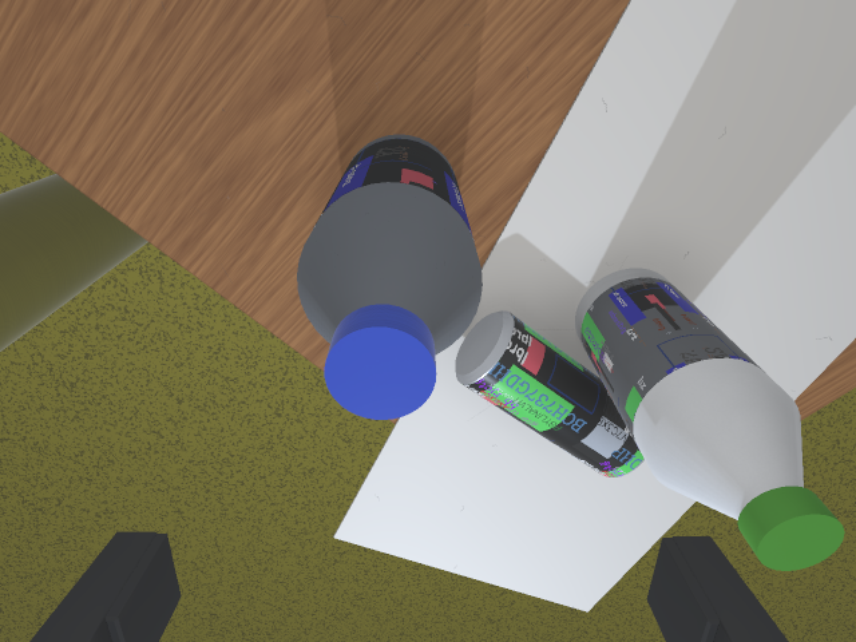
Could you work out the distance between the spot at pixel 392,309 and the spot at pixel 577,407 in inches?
8.2
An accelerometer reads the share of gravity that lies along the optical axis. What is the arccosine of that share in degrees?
28
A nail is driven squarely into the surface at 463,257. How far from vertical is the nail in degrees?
61
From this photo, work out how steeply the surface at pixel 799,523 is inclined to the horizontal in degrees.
2
